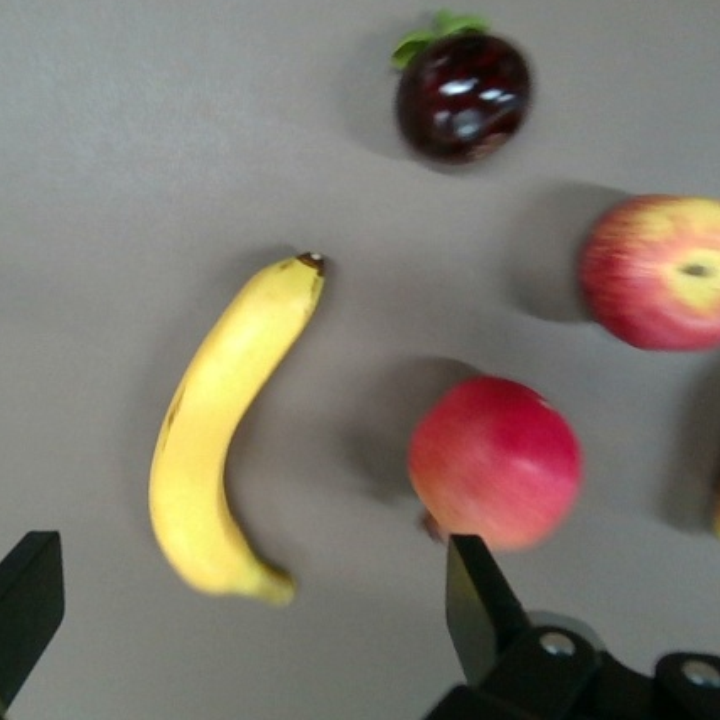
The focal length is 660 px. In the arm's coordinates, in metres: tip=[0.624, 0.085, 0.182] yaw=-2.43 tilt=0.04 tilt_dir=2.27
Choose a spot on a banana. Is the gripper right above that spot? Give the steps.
Banana: pixel (221, 432)
Spot straight below the gripper: (276, 392)
Offset right in the picture ≈ -0.027 m
Offset up in the picture ≈ -0.011 m
Picture right, in the arm's axes = (cos(yaw), sin(yaw)) = (cos(-2.43), sin(-2.43)) = (-0.757, -0.653)
Picture up, in the arm's axes = (-sin(yaw), cos(yaw)) = (0.653, -0.757)
Move = offset right × picture right + offset up × picture up = -0.027 × (-0.757, -0.653) + (-0.011) × (0.653, -0.757) = (0.013, 0.026) m
Goal = tip + move = (0.624, 0.085) + (0.013, 0.026) = (0.637, 0.111) m
Distance to move = √(0.013² + 0.026²) = 0.029 m
Lined up (within 0.02 m)? 0.029 ≥ 0.02, so no
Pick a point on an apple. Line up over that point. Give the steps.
Apple: pixel (675, 268)
Spot straight below the gripper: (276, 392)
Offset right in the picture ≈ 0.174 m
Offset up in the picture ≈ 0.068 m
Picture right, in the arm's axes = (cos(yaw), sin(yaw)) = (cos(-2.43), sin(-2.43)) = (-0.757, -0.653)
Picture up, in the arm's axes = (-sin(yaw), cos(yaw)) = (0.653, -0.757)
Move = offset right × picture right + offset up × picture up = 0.174 × (-0.757, -0.653) + 0.068 × (0.653, -0.757) = (-0.087, -0.165) m
Goal = tip + move = (0.624, 0.085) + (-0.087, -0.165) = (0.537, -0.080) m
Distance to move = √((-0.087)² + (-0.165)²) = 0.187 m
Lined up to begin with (within 0.02 m)? 0.187 ≥ 0.02, so no
